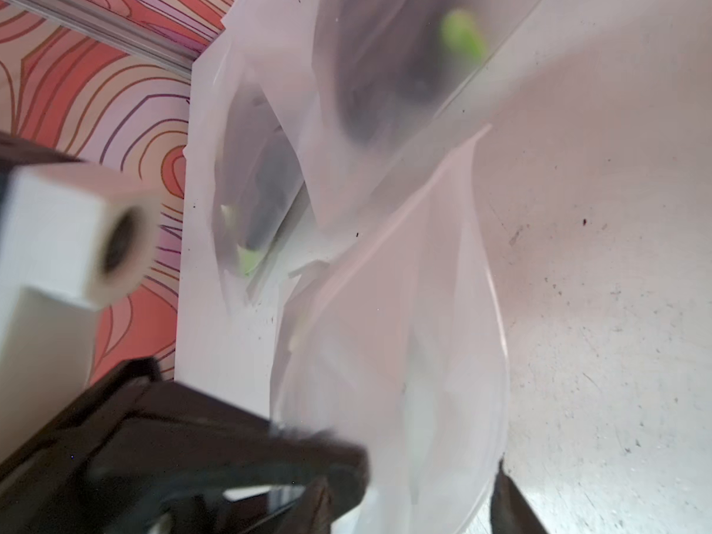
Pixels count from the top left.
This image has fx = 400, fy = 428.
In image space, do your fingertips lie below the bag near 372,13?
Yes.
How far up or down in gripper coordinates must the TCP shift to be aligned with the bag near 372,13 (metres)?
Up: 0.118 meters.
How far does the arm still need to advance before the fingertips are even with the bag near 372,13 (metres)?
Approximately 0.277 meters.
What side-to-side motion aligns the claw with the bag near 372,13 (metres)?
Left: 0.033 meters.
